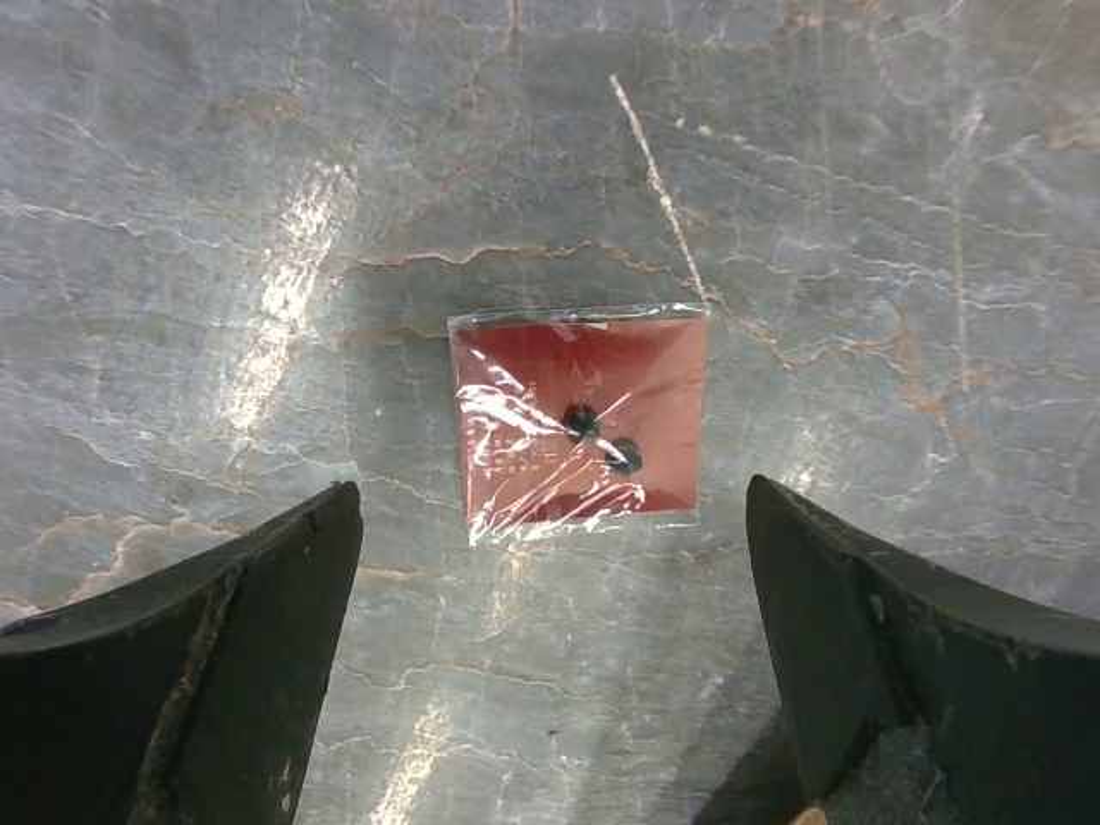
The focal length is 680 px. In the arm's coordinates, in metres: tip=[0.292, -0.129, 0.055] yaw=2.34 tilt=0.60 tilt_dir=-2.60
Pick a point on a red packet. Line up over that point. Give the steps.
Red packet: pixel (578, 399)
Going straight down, the gripper lands at: (527, 438)
Offset right in the image ≈ 0.015 m
Offset up in the image ≈ 0.010 m
Image right, in the arm's axes = (cos(yaw), sin(yaw)) = (cos(2.34), sin(2.34)) = (-0.696, 0.718)
Image up, in the arm's axes = (-sin(yaw), cos(yaw)) = (-0.718, -0.696)
Move = offset right * image right + offset up * image up = 0.015 * (-0.696, 0.718) + 0.010 * (-0.718, -0.696) = (-0.018, 0.004) m
Target = tip + move = (0.292, -0.129) + (-0.018, 0.004) = (0.274, -0.125) m
Length of the move = sqrt((-0.018)^2 + 0.004^2) = 0.018 m
Lined up already (within 0.02 m)? 0.018 < 0.02, so yes
